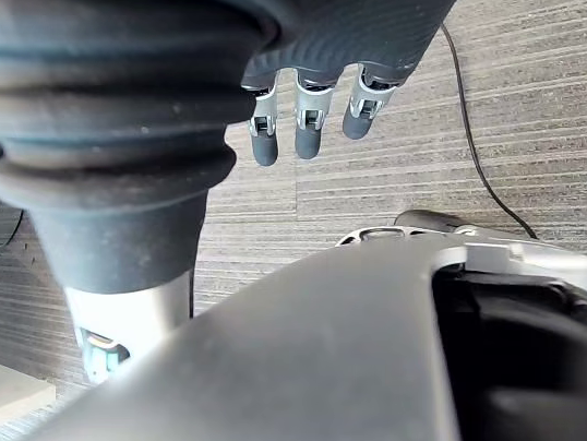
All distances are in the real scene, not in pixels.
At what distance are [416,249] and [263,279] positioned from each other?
2.19 inches

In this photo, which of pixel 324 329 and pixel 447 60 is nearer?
pixel 324 329

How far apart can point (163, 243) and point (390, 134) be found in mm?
672

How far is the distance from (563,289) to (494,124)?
600mm

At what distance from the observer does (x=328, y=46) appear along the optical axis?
0.10 meters

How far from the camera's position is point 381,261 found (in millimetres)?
106

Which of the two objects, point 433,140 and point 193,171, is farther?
point 433,140

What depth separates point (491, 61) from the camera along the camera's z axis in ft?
1.99

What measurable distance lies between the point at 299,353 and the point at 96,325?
0.04 metres

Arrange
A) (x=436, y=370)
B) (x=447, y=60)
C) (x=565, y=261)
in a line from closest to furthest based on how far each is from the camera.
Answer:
(x=436, y=370)
(x=565, y=261)
(x=447, y=60)

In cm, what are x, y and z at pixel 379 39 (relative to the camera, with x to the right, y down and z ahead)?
(2.6, -5.5, 10.4)

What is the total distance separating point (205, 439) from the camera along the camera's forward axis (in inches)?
2.05

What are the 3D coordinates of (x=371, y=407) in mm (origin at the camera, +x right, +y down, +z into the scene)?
(14, 34, 63)

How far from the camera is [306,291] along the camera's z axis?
86 millimetres

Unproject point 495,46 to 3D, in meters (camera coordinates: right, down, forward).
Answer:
(0.348, -0.301, 0.603)

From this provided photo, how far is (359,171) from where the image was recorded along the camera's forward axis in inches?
27.31

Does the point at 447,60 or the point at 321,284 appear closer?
the point at 321,284

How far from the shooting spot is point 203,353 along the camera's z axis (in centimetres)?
6.5

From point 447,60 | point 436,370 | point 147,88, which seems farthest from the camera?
point 447,60

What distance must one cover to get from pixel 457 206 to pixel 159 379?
0.66 metres

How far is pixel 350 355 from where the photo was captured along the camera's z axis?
0.07m

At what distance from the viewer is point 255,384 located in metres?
0.06
